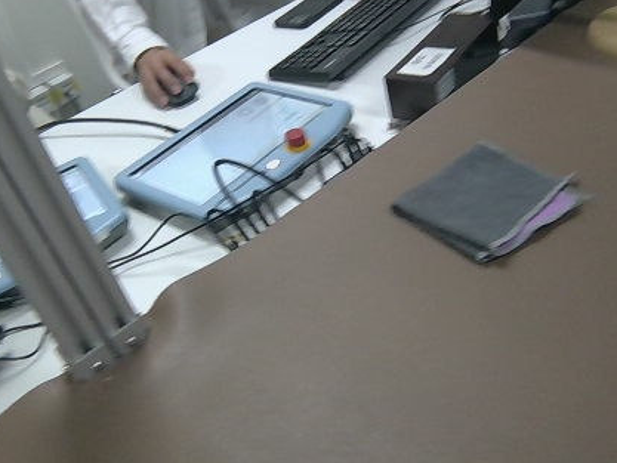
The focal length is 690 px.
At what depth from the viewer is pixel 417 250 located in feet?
1.93

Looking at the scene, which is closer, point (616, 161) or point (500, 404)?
point (500, 404)

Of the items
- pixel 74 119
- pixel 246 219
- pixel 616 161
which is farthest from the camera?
pixel 74 119

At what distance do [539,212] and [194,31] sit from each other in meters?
1.26

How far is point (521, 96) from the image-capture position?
0.75 m

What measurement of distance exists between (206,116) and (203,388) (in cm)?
59.3

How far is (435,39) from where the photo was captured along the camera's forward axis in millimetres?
1003

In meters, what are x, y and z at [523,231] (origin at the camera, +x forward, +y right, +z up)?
(0.566, 0.177, 0.000)

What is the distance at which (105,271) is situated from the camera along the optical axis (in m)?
0.52

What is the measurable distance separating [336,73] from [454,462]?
0.78 m

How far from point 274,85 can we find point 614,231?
2.102 ft

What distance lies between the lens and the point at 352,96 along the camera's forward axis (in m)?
1.05

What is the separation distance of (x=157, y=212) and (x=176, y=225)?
51 mm

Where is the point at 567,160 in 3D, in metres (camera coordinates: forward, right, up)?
(0.643, 0.244, 0.067)

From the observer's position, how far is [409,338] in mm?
514

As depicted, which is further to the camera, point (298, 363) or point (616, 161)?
point (616, 161)

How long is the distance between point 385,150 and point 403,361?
0.29 metres

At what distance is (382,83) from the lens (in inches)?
41.94

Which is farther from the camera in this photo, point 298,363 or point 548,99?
point 548,99

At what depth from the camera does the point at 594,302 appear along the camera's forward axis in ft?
1.65

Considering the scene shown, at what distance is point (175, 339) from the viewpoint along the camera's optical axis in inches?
22.30

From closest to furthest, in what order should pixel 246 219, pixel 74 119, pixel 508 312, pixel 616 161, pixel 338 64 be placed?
pixel 508 312 → pixel 616 161 → pixel 246 219 → pixel 338 64 → pixel 74 119

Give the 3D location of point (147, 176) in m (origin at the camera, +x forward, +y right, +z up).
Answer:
(0.937, -0.219, 0.075)
